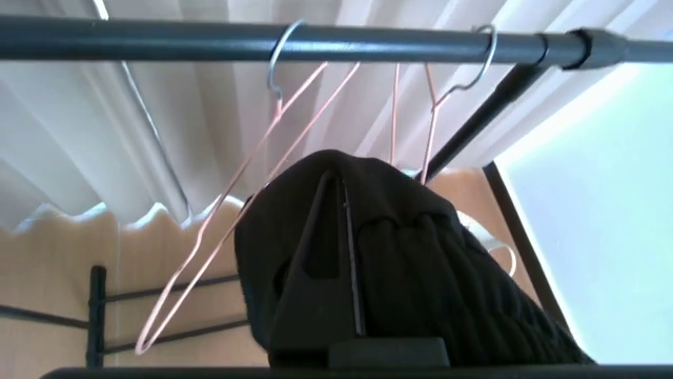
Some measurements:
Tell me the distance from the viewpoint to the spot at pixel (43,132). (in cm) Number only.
75.6
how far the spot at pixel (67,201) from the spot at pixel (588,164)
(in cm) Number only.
179.4
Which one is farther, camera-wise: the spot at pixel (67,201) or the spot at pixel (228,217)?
spot at pixel (228,217)
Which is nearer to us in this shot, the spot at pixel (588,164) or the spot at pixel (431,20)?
spot at pixel (431,20)
